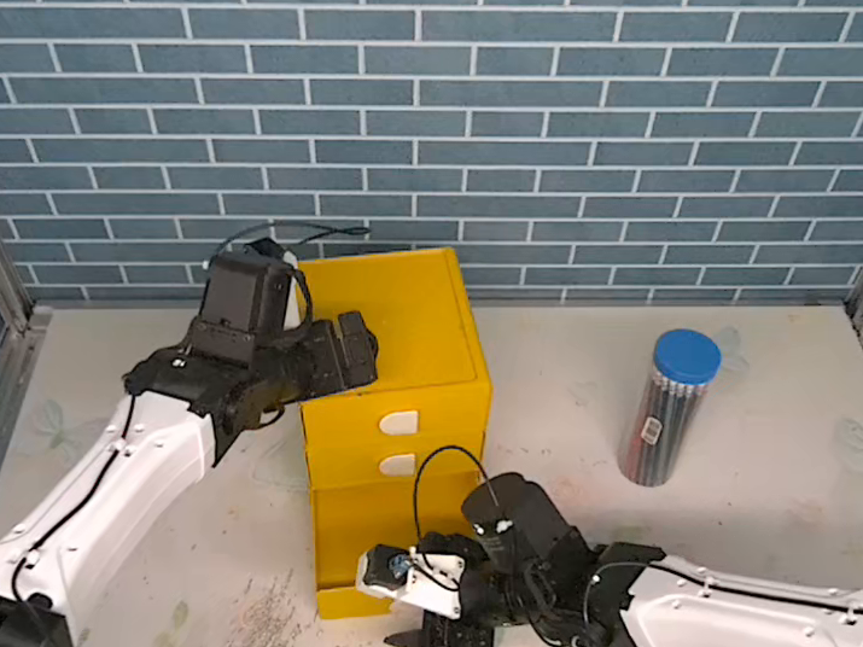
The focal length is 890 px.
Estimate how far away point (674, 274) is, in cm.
124.2
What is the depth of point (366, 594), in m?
0.750
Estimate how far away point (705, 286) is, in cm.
125.7
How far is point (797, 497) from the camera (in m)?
1.049
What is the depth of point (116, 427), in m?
0.573
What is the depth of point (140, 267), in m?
1.223
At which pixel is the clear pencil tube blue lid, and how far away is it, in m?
(686, 360), 0.919 m
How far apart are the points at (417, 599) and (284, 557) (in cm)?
29.3
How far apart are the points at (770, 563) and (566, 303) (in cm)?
46.7
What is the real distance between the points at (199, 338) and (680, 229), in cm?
74.4
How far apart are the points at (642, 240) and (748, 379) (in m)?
0.229
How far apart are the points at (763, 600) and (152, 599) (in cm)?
64.9
